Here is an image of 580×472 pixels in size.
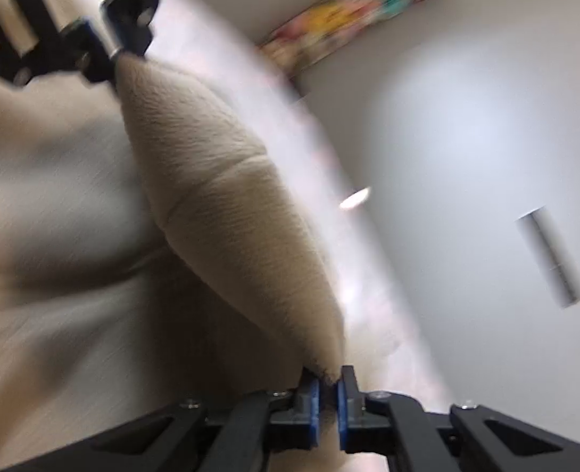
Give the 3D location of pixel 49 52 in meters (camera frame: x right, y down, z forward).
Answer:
(-0.081, -0.063, 0.105)

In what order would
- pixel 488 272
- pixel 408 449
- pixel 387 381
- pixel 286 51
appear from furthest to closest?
1. pixel 286 51
2. pixel 488 272
3. pixel 387 381
4. pixel 408 449

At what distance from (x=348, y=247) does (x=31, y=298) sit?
567 mm

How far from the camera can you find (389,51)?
1.793 metres

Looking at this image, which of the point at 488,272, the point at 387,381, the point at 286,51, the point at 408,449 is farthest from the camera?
the point at 286,51

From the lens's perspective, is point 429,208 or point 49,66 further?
point 429,208

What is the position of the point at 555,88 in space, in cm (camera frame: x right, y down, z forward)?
(118.4, -71.7, 143.8)

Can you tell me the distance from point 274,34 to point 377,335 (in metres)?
1.739

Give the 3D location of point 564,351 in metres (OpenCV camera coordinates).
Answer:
(1.137, 0.460, 1.315)

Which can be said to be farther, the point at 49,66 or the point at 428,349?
the point at 428,349

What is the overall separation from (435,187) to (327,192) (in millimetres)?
1064

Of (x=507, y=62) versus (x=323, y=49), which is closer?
(x=507, y=62)

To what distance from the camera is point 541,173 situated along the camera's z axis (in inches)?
57.18

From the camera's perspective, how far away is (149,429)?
0.074 metres

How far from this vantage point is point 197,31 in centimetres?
60.9

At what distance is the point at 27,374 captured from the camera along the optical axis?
12.7cm

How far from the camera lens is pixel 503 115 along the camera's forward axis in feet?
5.061

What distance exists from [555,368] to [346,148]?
1373 millimetres

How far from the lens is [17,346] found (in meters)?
0.129

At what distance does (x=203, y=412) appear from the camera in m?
0.082

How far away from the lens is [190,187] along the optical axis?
105 mm

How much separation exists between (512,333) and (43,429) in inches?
66.57

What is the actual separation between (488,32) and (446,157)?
0.716 m
